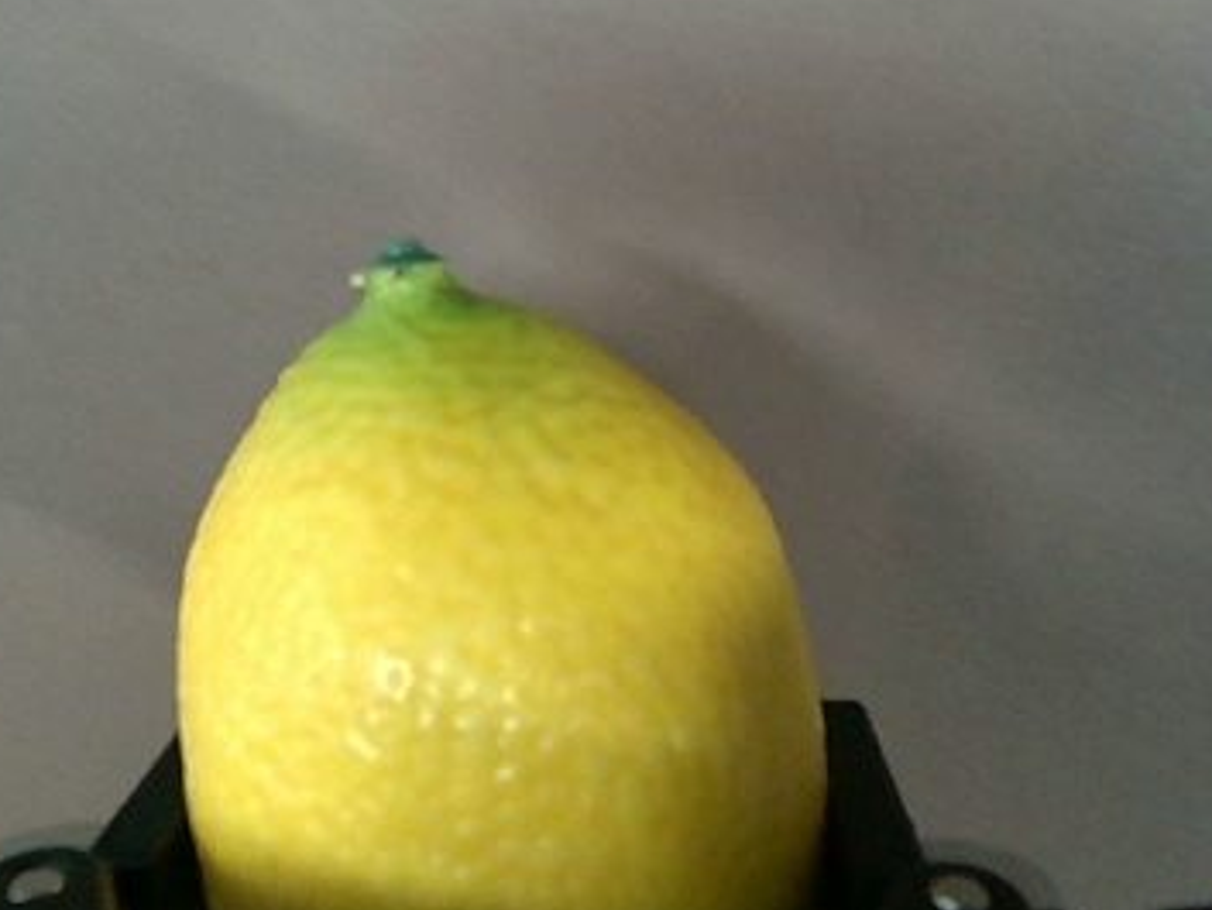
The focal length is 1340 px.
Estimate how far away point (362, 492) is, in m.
0.116
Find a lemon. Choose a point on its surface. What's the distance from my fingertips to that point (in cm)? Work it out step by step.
Where the fingertips would meet: pixel (535, 792), depth ≈ 16.4 cm
Lemon: pixel (506, 705), depth ≈ 10.6 cm
Forward = object depth - fingertip depth = 10.6 - 16.4 = -5.8 cm
Right of the fingertips ≈ 0.1 cm
Down from the fingertips ≈ -2.9 cm
Total distance = √(forward² + right² + down²) = √((-5.8)² + 0.1² + (-2.9)²) = 6.5 cm
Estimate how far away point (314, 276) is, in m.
0.195
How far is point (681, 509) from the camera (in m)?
0.120
